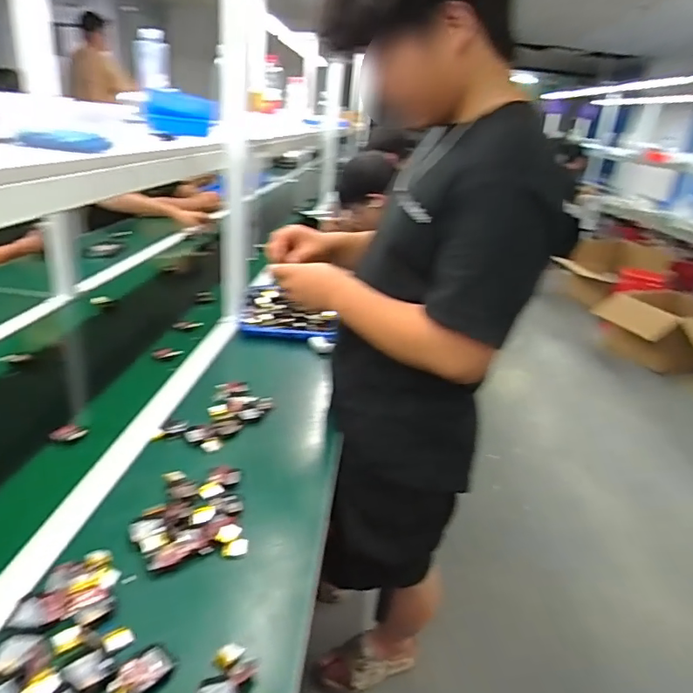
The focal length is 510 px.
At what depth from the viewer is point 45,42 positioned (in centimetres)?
107.0

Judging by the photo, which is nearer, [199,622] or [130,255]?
[199,622]

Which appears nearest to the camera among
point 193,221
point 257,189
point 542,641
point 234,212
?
point 234,212

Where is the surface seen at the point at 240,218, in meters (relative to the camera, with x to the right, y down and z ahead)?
(-0.247, -0.297, 1.188)

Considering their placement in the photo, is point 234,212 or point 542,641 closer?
point 234,212

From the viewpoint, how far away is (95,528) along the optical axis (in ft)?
2.009

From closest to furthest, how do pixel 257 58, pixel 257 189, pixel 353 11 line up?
pixel 353 11
pixel 257 58
pixel 257 189

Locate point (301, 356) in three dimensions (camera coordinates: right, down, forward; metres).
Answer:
(-0.097, 0.022, 1.102)

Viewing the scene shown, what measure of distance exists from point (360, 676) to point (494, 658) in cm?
54.1

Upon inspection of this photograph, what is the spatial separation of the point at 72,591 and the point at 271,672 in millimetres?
227

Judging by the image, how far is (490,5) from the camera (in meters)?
0.685

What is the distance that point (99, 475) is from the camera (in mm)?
704

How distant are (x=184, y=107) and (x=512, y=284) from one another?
3.105ft

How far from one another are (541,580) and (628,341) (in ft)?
4.522

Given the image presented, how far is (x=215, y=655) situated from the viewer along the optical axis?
49.3 centimetres

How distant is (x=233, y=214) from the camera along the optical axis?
46.22 inches

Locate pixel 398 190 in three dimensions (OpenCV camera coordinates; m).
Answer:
(0.083, -0.249, 0.816)

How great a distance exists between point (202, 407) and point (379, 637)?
26.58 inches

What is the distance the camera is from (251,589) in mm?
561

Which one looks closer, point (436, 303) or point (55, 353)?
point (436, 303)

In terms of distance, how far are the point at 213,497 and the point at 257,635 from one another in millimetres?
211

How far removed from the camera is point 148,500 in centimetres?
66.6

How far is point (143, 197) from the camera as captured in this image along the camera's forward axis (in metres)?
1.824
